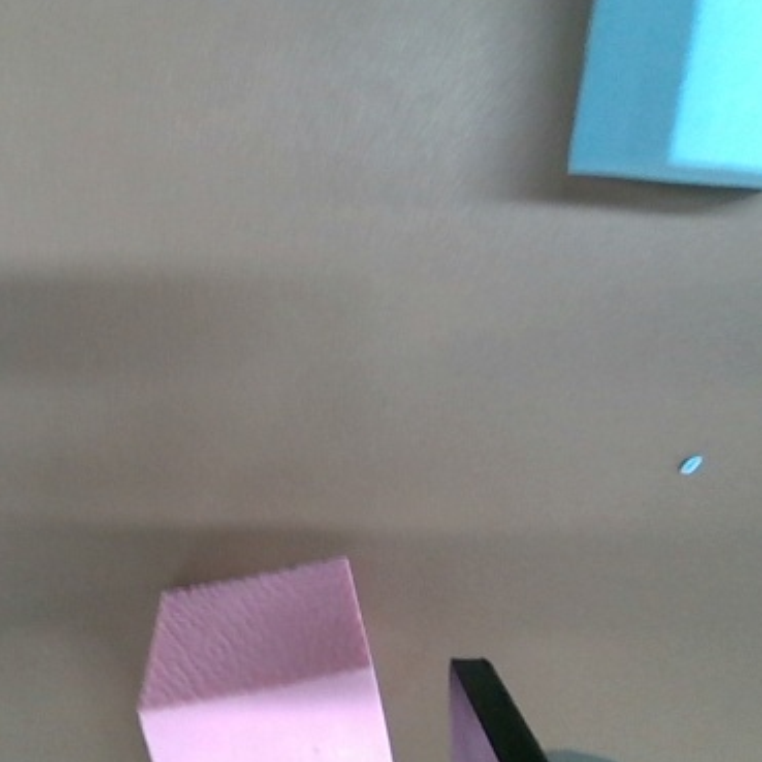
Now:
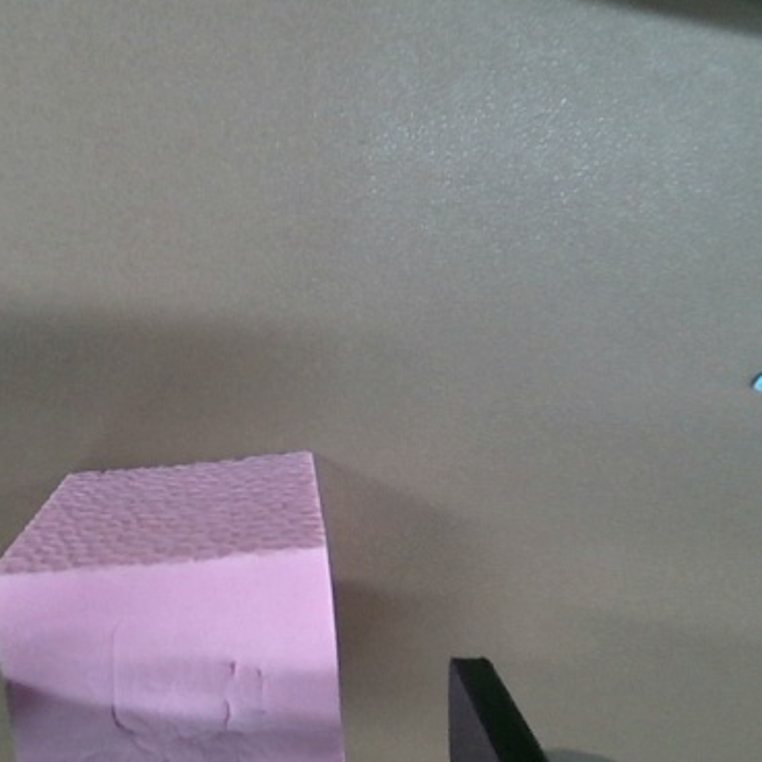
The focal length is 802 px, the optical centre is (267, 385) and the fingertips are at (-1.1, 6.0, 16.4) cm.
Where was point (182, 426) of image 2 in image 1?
[245, 544]
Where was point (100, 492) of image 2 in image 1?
[195, 615]
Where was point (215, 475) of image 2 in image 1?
[279, 589]
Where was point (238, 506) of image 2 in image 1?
[303, 625]
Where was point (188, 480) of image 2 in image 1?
[259, 596]
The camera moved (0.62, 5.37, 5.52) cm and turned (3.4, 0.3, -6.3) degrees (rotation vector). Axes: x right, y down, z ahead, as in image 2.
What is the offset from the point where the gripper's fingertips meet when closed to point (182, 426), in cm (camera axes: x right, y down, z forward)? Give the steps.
In image 1: (245, 544)
Lens distortion: small
Without the rotation = (245, 544) rotated by (-3.4, -0.3, 6.3) degrees = (220, 590)
Parallax in y = 590 − 426 = 164 px
Pixels from centre = 590 − 385 = 205 px
Depth = (focal length × move down − pixels from centre × move ahead) ÷ parallax = (802 × 5.37 − 205 × 5.52) ÷ 164 = (4306.74 − 1131.6) ÷ 164 = 3175.14 ÷ 164 = 19.4 cm
Right of the camera = (x − centre x) × depth ÷ focal length = (182 − 267) × 19.4 ÷ 802 = -2.1 cm
Down from the camera = (y − centre y) × depth ÷ focal length = (426 − 385) × 19.4 ÷ 802 = 1.0 cm
Offset = (right, down, depth) − fingertips = (-2.1, 1.0, 19.4) − (-1.1, 6.0, 16.4) = (-1.0, -5.0, 3.0) cm
Between the fingers? no
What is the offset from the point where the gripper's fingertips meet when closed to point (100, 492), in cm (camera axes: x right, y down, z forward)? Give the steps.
In image 1: (195, 615)
Lens distortion: small
Without the rotation = (195, 615) rotated by (-3.4, -0.3, 6.3) degrees = (161, 658)
Parallax in y = 658 − 492 = 166 px
Pixels from centre = 658 − 385 = 273 px
Depth = (focal length × move down − pixels from centre × move ahead) ÷ parallax = (802 × 5.37 − 273 × 5.52) ÷ 166 = (4306.74 − 1506.96) ÷ 166 = 2799.78 ÷ 166 = 16.9 cm
Right of the camera = (x − centre x) × depth ÷ focal length = (100 − 267) × 16.9 ÷ 802 = -3.5 cm
Down from the camera = (y − centre y) × depth ÷ focal length = (492 − 385) × 16.9 ÷ 802 = 2.3 cm
Offset = (right, down, depth) − fingertips = (-3.5, 2.3, 16.9) − (-1.1, 6.0, 16.4) = (-2.4, -3.7, 0.5) cm
Between the fingers? no
